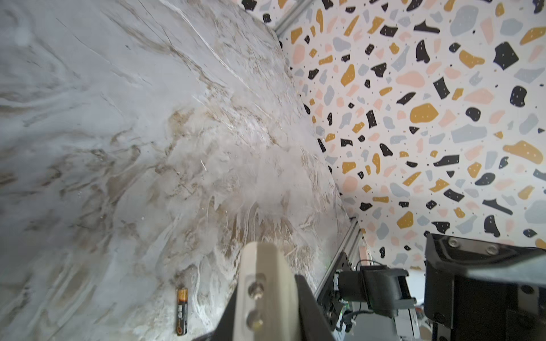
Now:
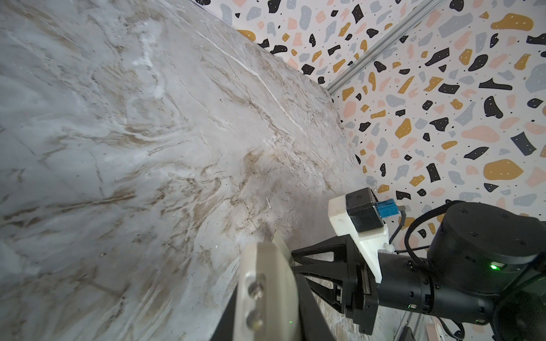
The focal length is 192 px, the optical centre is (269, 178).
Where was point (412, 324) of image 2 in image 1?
[348, 249]
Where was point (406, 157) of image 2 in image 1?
[350, 105]
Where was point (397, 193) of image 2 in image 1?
[342, 140]
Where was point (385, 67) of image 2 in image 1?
[332, 4]
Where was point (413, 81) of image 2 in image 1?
[358, 21]
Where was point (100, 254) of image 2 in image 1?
out of view
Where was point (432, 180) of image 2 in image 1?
[370, 126]
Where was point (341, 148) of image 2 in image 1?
[289, 99]
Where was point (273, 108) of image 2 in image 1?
[204, 56]
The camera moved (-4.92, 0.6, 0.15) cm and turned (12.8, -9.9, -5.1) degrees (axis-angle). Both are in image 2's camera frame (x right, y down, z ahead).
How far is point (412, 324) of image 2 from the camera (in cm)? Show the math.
In image 1: (348, 249)
Lens distortion: small, but non-square pixels can throw off triangulation
Estimated depth ≈ 45.4 cm
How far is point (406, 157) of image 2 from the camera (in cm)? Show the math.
In image 1: (350, 105)
Lens distortion: small
Without the rotation = (350, 105) rotated by (-12.8, 9.9, 5.1) degrees = (391, 156)
Shift in x = 391 - 406 = -15 px
Pixels from centre = 391 - 269 = 122 px
Depth = (focal length * move right - pixels from centre * move ahead) / shift = (192 * (-4.92) - 122 * 0.15) / (-15) = (-944.64 - 18.3) / (-15) = -962.94 / (-15) = 64.2 cm
